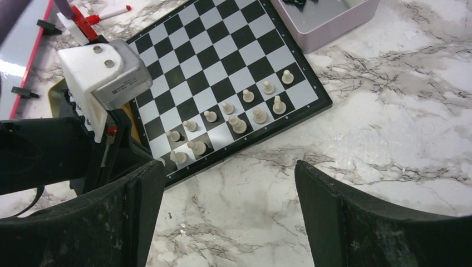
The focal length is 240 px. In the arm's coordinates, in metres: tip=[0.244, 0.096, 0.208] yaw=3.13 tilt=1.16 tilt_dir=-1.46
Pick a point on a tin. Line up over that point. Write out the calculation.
Tin: pixel (334, 25)
Going straight down, the gripper lands at: (275, 184)
Offset right in the picture ≈ 0.094 m
Offset up in the picture ≈ 0.198 m
Picture right, in the arm's axes = (cos(yaw), sin(yaw)) = (cos(3.13), sin(3.13)) = (-1.000, 0.012)
Picture up, in the arm's axes = (-sin(yaw), cos(yaw)) = (-0.012, -1.000)
Move = offset right × picture right + offset up × picture up = 0.094 × (-1.000, 0.012) + 0.198 × (-0.012, -1.000) = (-0.096, -0.197) m
Goal = tip + move = (0.244, 0.096) + (-0.096, -0.197) = (0.148, -0.101) m
Length of the move = √((-0.096)² + (-0.197)²) = 0.219 m
Already lined up (within 0.02 m)? 0.219 ≥ 0.02, so no
